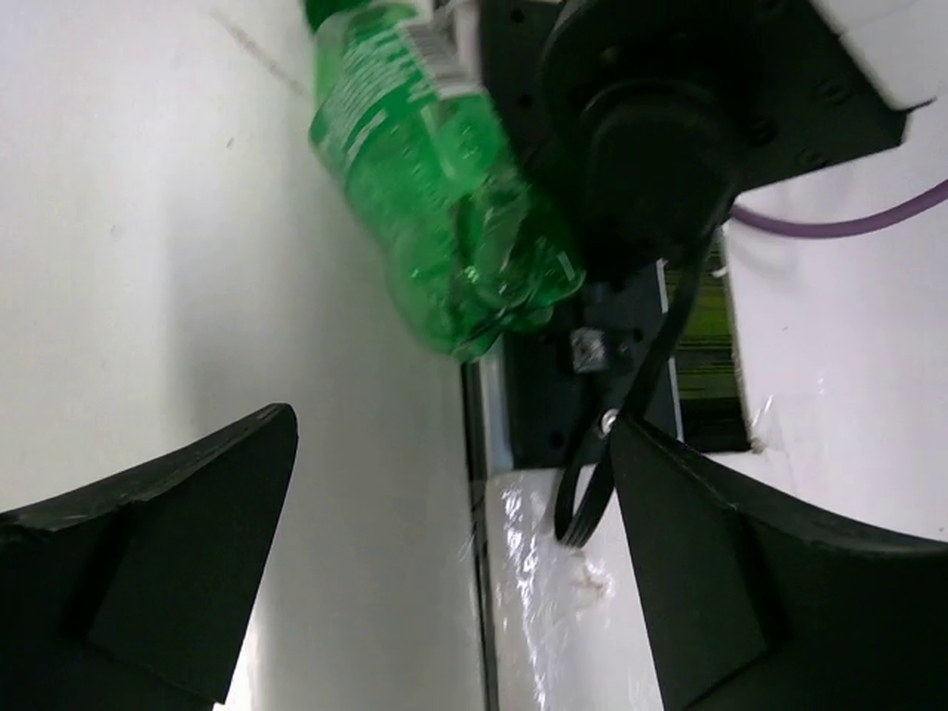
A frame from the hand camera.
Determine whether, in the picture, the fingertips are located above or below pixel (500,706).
above
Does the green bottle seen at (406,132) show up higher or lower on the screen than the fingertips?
higher
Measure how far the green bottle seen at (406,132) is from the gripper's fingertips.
approximately 9.0 cm
